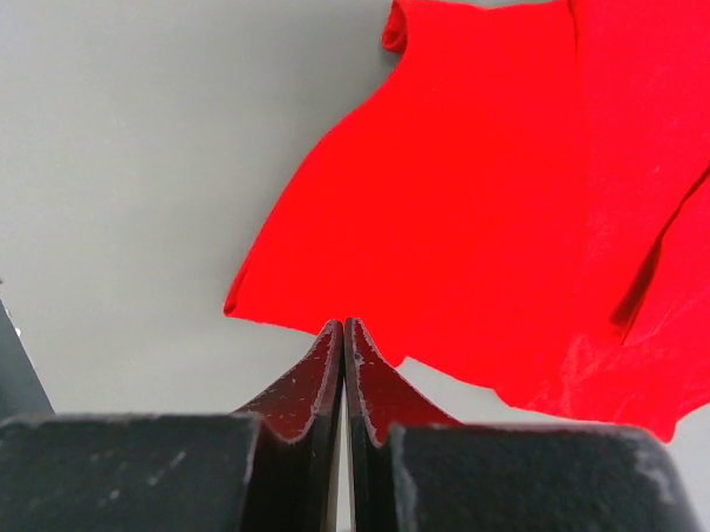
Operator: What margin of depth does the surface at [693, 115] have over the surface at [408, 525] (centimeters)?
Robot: Roughly 18.0 centimetres.
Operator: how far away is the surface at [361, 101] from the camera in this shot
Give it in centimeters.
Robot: That's 17.1 centimetres.
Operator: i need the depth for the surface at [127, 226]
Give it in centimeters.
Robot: 16.8 centimetres.
